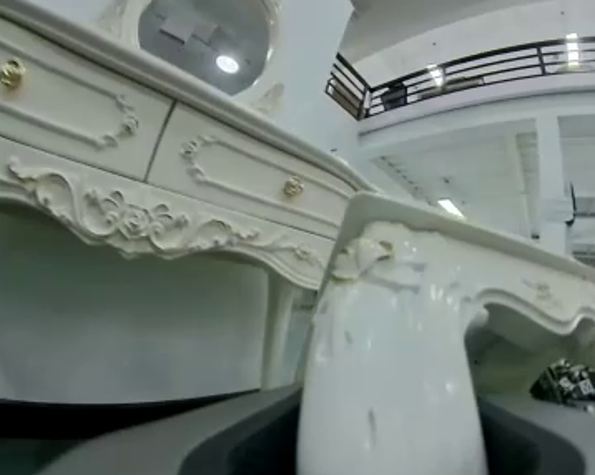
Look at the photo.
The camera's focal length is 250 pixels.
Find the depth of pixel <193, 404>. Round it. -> Approximately 2 ft
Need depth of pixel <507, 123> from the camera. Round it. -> Approximately 6 ft
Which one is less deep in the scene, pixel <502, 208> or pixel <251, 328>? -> Pixel <251, 328>
